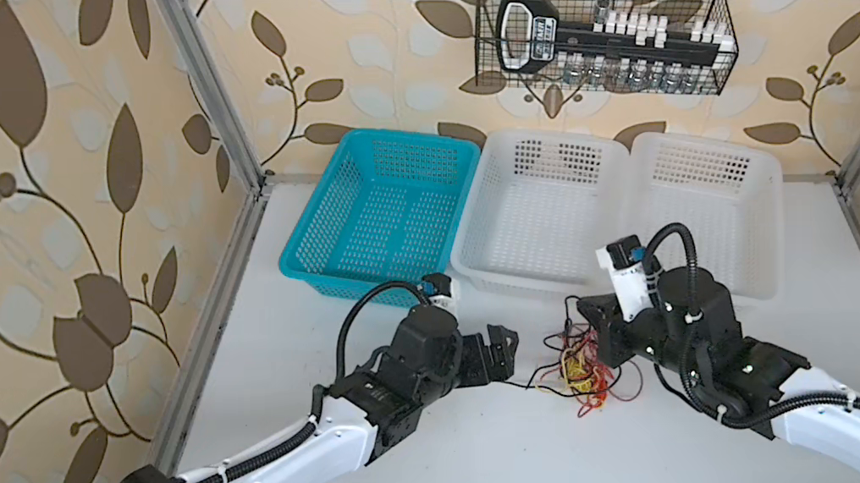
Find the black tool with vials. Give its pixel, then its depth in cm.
(627, 48), 83.8 cm
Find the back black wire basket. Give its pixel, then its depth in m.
(549, 18), 0.831 m
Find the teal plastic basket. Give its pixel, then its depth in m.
(389, 211), 1.176 m
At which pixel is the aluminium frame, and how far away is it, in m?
(201, 50), 1.028 m
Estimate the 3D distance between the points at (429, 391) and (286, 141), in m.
0.711
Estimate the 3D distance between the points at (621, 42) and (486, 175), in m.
0.371
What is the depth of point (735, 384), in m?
0.587
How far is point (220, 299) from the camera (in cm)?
110.8
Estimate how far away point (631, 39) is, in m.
0.834
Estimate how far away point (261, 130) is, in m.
1.182
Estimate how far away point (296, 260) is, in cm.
100.5
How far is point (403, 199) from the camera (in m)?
1.196
